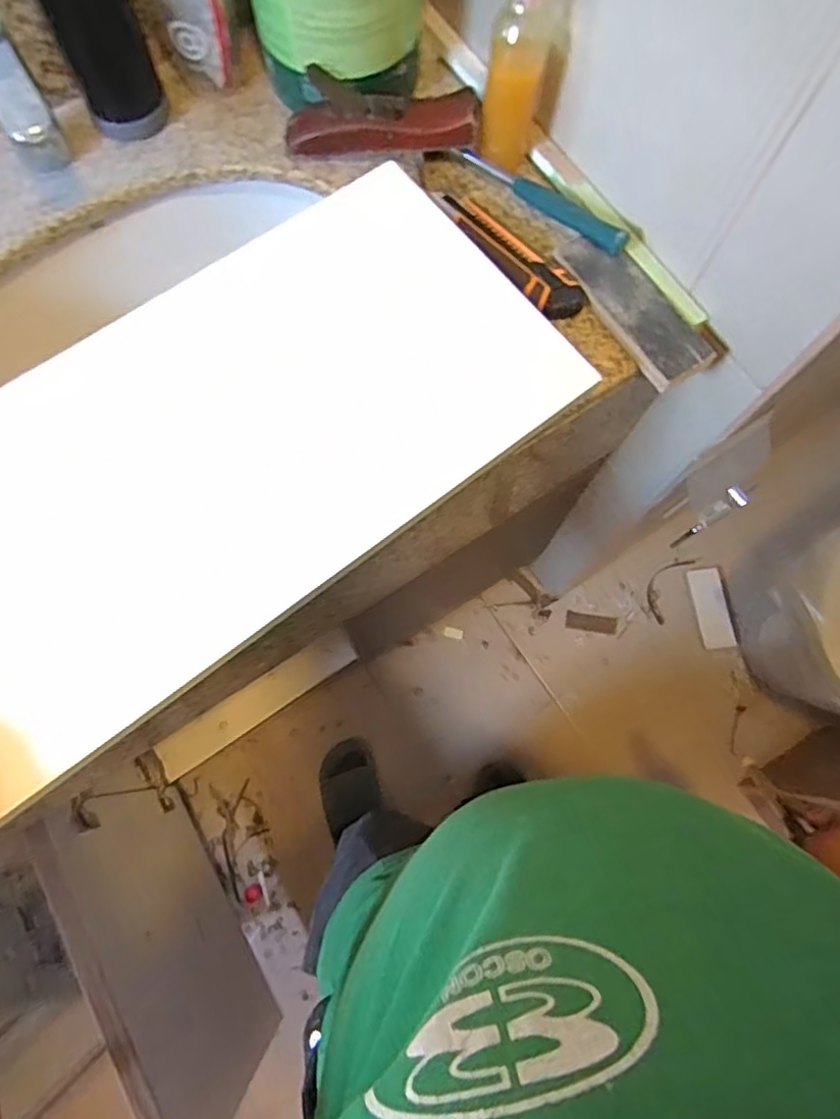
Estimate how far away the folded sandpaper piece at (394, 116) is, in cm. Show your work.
Edges: (292, 116), (478, 141)
Actual span across the line of sight ≈ 18.9 cm
Span in pixels = sqrt((478 - 292)^2 + (141 - 116)^2) = 188 px
Focal length ≈ 630 px
Depth = focal length * actual span / span in pixels = 630 * 18.9 / 188 = 63.3 cm
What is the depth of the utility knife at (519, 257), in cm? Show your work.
Edges: (446, 194), (571, 318)
Actual span across the line of sight ≈ 17.4 cm
Span in pixels = sqrt((571 - 446)^2 + (318 - 194)^2) = 176 px
Depth = focal length * actual span / span in pixels = 630 * 17.4 / 176 = 62.3 cm
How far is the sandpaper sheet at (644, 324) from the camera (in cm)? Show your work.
Edges: (573, 238), (690, 375)
Actual span across the line of sight ≈ 17.1 cm
Span in pixels = sqrt((690 - 573)^2 + (375 - 238)^2) = 180 px
Depth = focal length * actual span / span in pixels = 630 * 17.1 / 180 = 59.9 cm
